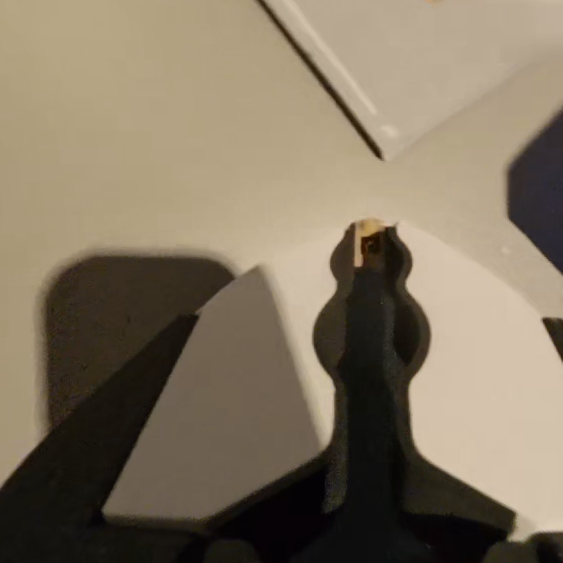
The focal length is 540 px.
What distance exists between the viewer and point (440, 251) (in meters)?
0.109

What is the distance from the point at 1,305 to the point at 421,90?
0.406ft

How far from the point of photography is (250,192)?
0.150m

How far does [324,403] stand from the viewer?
7.9 cm

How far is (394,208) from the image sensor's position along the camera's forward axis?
0.492ft

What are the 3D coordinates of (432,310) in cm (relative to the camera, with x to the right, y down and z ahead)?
(2.8, 0.5, 9.4)

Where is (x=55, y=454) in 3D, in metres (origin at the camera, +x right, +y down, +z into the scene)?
(-0.028, 0.022, 0.077)

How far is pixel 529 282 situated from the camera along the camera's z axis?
0.484 feet

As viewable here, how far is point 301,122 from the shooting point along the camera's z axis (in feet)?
0.501

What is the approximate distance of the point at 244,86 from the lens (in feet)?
0.504

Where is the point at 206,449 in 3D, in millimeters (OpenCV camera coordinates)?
(-9, 22, 75)

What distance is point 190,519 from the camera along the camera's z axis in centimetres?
6.7

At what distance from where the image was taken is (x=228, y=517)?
0.218 feet
